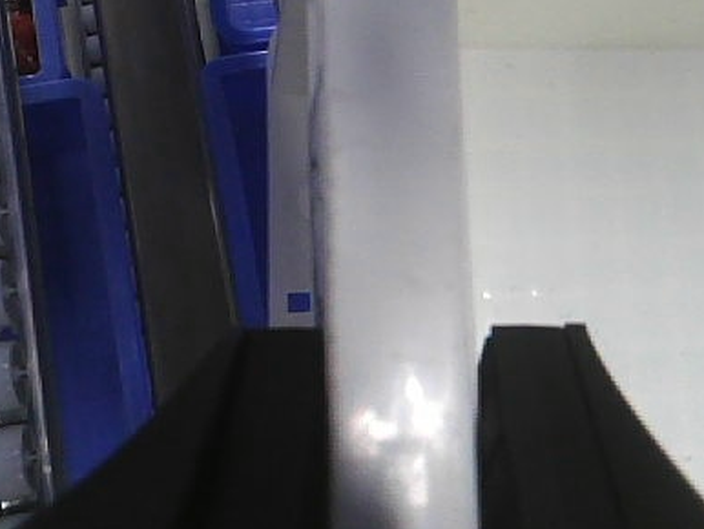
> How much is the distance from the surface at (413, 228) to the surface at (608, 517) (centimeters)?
3.5 centimeters
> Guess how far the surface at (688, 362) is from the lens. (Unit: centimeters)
31.4 centimeters
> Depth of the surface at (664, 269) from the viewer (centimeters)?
31.5 centimeters
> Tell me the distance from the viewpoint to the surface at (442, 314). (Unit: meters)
0.097 meters
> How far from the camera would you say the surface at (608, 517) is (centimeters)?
7.9 centimeters
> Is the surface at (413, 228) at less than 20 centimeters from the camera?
yes
